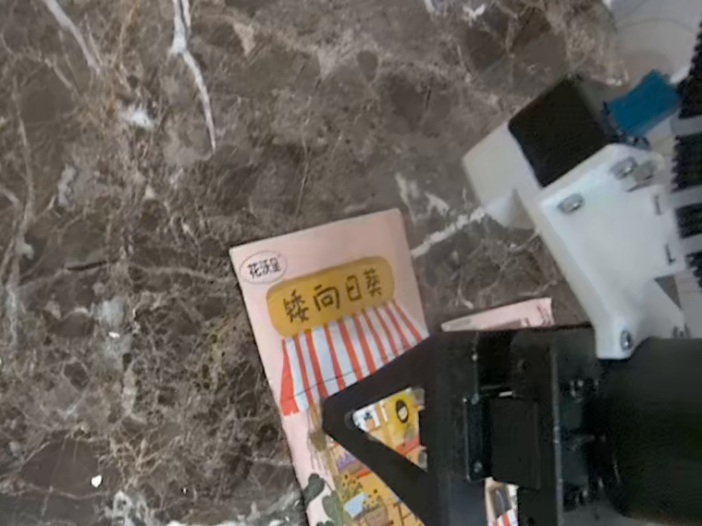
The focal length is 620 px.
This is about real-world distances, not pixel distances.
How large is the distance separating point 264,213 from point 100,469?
13.6 centimetres

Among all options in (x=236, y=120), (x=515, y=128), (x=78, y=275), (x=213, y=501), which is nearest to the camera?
(x=78, y=275)

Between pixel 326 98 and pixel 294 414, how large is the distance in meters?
0.156

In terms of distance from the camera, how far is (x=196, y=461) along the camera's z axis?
238mm

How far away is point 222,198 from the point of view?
0.913ft

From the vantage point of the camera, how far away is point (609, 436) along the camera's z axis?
23.1cm

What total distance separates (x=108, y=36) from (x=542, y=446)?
0.214 m

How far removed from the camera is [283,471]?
0.270 metres

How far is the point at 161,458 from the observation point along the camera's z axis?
22.6 cm

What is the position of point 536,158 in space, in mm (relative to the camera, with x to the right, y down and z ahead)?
(59, -33, 260)

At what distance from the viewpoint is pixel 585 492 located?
0.745 feet

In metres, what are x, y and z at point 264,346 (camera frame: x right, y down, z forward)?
(-0.039, 0.034, 0.275)

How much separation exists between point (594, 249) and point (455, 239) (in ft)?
0.486

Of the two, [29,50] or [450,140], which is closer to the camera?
[29,50]

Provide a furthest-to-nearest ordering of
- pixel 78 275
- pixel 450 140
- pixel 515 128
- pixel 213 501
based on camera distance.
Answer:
1. pixel 450 140
2. pixel 515 128
3. pixel 213 501
4. pixel 78 275

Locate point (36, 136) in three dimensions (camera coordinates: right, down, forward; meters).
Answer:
(-0.117, -0.047, 0.217)

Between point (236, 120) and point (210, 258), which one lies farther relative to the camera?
point (236, 120)

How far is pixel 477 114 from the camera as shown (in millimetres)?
445

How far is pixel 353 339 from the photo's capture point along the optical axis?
31.4 centimetres

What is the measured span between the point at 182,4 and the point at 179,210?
0.094m

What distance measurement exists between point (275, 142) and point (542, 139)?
0.112 m

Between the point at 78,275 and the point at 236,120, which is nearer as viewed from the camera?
the point at 78,275

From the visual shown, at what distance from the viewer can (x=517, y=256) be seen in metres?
0.441
